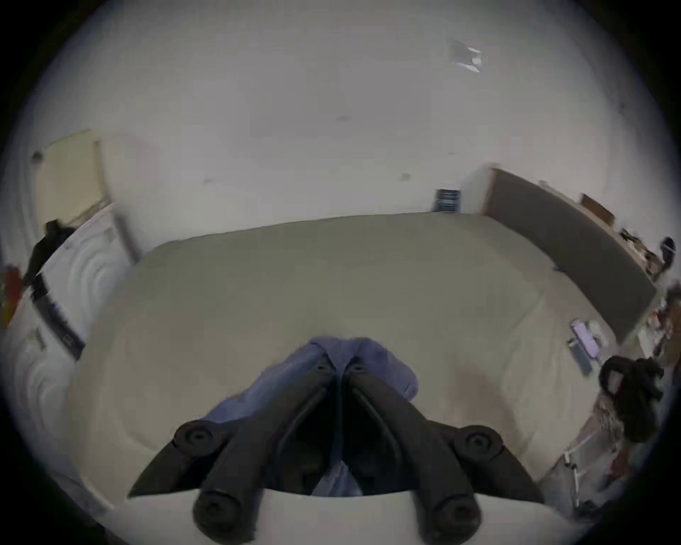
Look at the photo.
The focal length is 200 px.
From where the picture was taken, the surface at (220,231) is about 35.8 inches away.
Judging by eye, the surface at (327,337) is 16.5 inches from the camera.
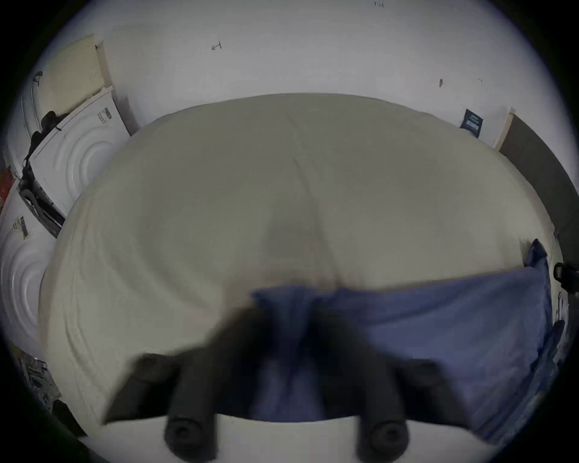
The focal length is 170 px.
From where the picture was taken, the surface at (382,256) is about 5.3 inches away.
Judging by eye, the surface at (341,99) is 17.4 inches from the camera.
